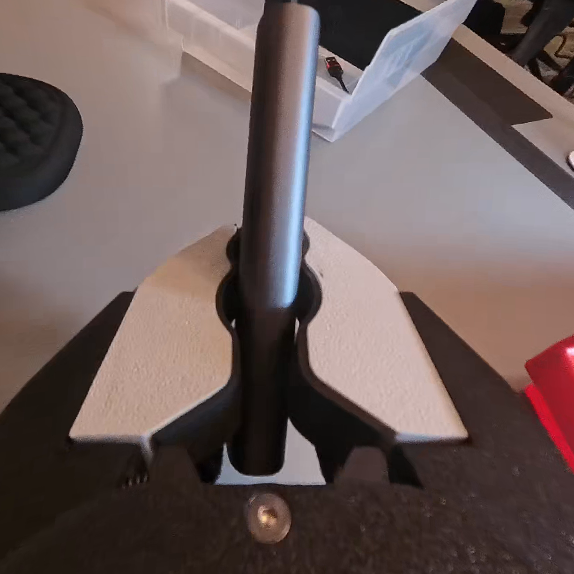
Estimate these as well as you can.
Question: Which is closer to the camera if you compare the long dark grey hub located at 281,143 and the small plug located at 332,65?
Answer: long dark grey hub

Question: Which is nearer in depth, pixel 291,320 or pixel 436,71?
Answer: pixel 291,320

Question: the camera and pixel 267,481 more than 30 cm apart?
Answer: no

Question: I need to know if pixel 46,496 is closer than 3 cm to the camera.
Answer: no

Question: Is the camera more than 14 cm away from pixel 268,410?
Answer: no

